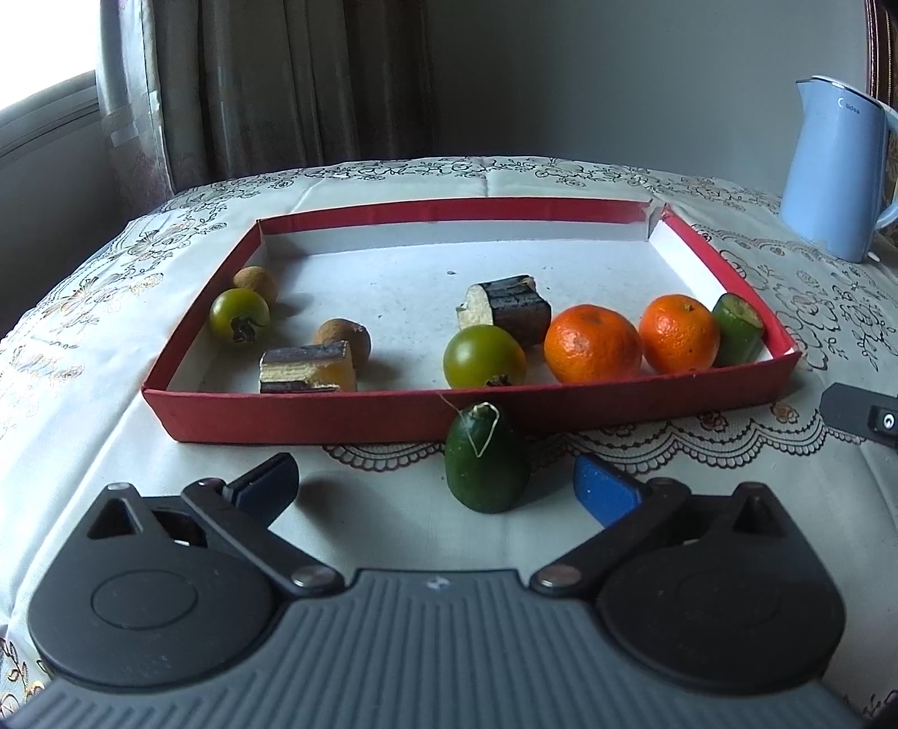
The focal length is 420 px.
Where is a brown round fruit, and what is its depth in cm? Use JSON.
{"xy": [335, 330], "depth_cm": 18.3}
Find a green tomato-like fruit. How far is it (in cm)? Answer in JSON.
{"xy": [481, 355], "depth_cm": 16.1}
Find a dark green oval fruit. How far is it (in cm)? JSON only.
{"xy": [488, 464], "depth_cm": 12.8}
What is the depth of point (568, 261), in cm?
27.9
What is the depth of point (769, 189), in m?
0.746
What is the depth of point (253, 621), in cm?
4.7
